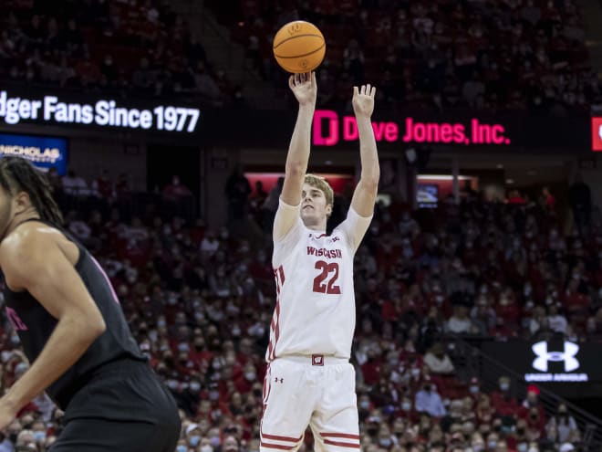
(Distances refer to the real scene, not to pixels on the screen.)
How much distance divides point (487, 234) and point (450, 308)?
409 centimetres

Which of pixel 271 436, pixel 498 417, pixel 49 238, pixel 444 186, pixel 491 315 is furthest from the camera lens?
pixel 444 186

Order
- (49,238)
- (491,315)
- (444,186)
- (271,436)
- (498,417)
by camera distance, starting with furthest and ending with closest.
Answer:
(444,186) → (491,315) → (498,417) → (271,436) → (49,238)

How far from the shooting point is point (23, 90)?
22.4 m

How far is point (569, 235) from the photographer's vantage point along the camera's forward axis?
94.9 ft

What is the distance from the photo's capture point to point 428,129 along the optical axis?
86.0 ft

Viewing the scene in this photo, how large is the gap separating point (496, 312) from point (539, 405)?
3.59 meters

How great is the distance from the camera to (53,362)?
3570mm

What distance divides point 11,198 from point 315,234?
3160 millimetres

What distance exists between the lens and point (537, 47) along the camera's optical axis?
96.0ft

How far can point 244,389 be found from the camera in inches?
701

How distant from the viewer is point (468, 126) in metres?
26.6

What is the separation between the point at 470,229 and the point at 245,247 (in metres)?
6.20

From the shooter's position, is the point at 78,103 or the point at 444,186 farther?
the point at 444,186

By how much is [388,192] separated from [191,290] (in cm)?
1000

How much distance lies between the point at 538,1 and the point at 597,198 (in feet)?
20.3

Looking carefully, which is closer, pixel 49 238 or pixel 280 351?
pixel 49 238

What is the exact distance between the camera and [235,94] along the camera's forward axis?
25.8 meters

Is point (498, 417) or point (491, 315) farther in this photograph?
point (491, 315)

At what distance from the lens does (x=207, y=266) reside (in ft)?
74.2

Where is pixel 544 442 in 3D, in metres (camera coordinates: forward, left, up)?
(18.23, -4.33, -3.84)

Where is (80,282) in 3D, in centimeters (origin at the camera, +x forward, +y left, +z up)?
(365, 78, -20)

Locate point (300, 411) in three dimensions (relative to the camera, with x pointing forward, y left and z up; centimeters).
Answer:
(633, 0, -114)
